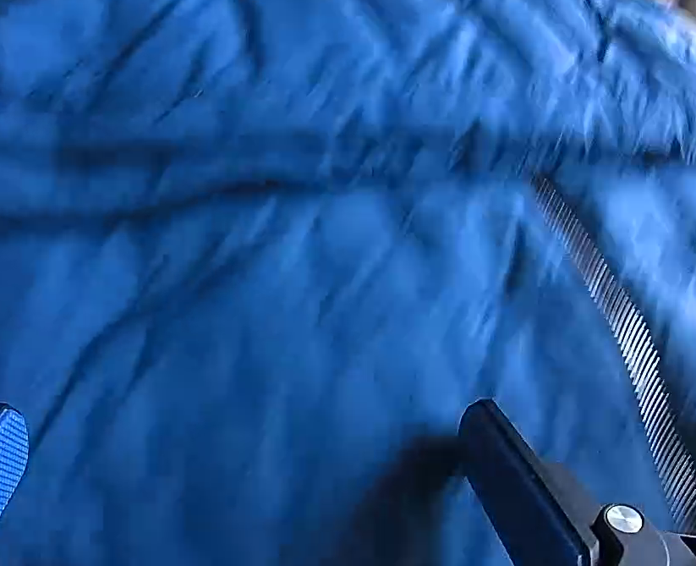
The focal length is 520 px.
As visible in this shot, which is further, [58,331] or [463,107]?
[463,107]

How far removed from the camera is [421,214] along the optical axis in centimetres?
17.0

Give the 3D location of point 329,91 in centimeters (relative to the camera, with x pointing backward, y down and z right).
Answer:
(-15.3, -5.8, -0.4)

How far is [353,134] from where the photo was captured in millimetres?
156

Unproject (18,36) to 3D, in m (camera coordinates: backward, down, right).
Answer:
(-0.126, -0.078, -0.100)

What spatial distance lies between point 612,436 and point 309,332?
0.321 feet

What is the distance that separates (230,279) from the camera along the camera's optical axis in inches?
5.67

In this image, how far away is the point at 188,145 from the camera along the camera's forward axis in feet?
0.47

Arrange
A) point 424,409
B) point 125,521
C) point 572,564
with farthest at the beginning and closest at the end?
point 424,409 > point 125,521 > point 572,564

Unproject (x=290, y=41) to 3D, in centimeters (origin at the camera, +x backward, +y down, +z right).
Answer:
(-15.6, -7.8, -1.6)

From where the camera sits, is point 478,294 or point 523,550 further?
point 478,294

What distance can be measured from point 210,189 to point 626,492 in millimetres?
156

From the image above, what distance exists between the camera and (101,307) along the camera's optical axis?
0.435 feet

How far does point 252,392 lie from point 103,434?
39 millimetres

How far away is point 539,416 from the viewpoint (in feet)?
0.46

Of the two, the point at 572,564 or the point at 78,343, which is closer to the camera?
the point at 572,564

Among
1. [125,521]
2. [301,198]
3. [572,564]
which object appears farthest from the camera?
[301,198]

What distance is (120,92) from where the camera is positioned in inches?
5.41

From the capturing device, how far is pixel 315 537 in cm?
11.2

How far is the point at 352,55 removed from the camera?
0.16 meters

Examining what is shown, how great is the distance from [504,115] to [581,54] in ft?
0.23

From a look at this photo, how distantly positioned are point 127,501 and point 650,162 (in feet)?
0.77

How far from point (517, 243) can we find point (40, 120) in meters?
0.16
